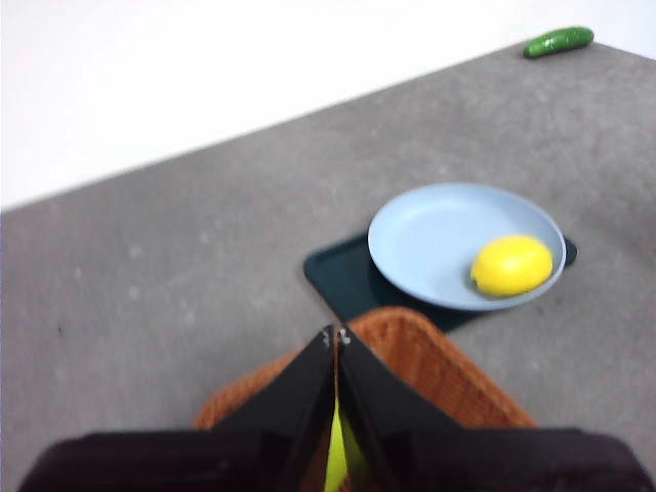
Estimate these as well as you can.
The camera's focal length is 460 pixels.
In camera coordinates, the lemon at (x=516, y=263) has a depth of 0.44 metres.
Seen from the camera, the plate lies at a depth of 0.55 metres.
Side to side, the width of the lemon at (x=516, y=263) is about 0.08 metres.
